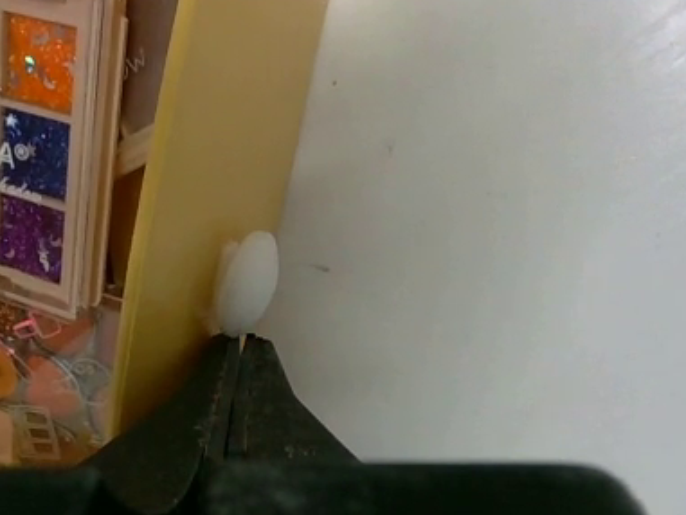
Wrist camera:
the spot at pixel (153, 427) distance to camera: 9.2 cm
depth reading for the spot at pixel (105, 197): 14.6 cm
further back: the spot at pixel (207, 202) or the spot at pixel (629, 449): the spot at pixel (629, 449)
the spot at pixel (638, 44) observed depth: 13.8 cm
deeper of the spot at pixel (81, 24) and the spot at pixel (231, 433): the spot at pixel (81, 24)
